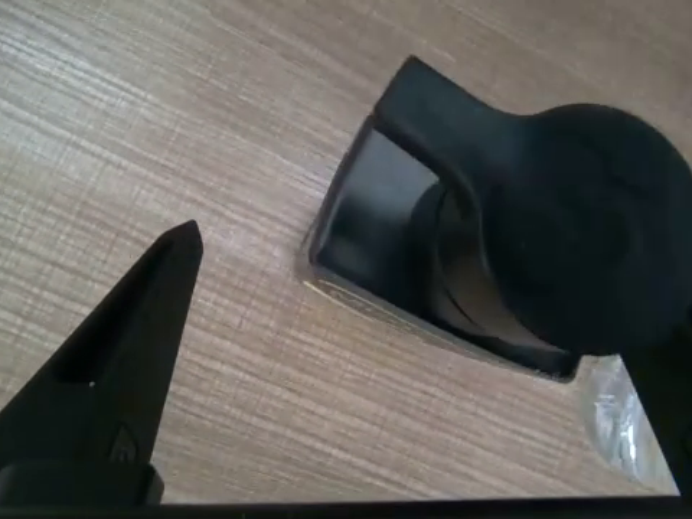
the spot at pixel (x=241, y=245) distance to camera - 18 centimeters.
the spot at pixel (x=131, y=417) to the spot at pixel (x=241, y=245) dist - 10 centimeters.
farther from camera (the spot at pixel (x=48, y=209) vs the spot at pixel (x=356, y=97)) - The spot at pixel (x=356, y=97).
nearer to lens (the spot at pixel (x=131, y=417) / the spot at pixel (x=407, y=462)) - The spot at pixel (x=131, y=417).
